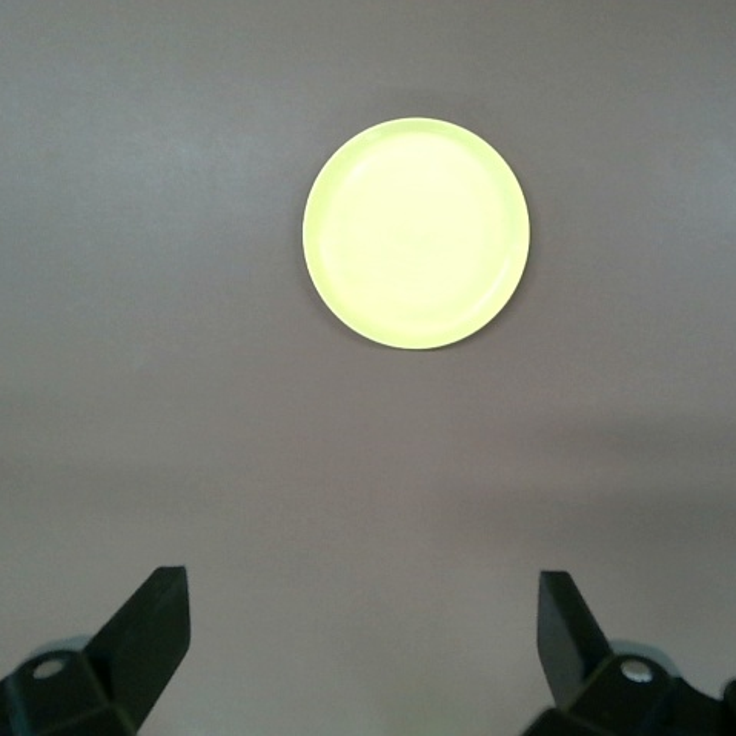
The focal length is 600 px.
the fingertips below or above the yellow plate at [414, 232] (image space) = Below.
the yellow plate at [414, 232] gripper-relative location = 18 mm to the right, 134 mm up, 349 mm forward.
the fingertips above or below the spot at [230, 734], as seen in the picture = Above.
